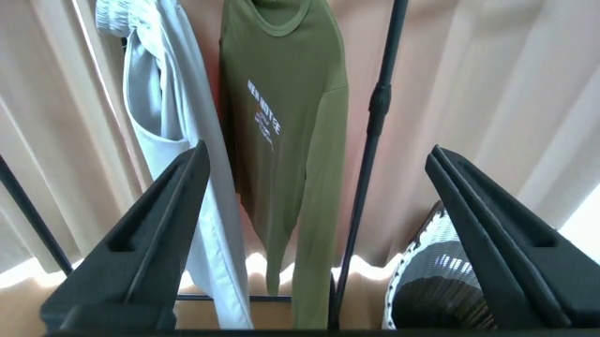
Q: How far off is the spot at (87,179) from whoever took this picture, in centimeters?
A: 78.5 centimeters.
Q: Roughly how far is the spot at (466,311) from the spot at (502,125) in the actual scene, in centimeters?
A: 56.3 centimeters.
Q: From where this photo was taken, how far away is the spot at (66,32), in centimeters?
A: 57.1 centimeters.
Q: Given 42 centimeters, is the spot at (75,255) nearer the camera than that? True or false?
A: False.
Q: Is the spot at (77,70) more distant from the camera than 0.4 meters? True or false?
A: True.
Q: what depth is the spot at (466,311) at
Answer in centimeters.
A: 92.7 centimeters.
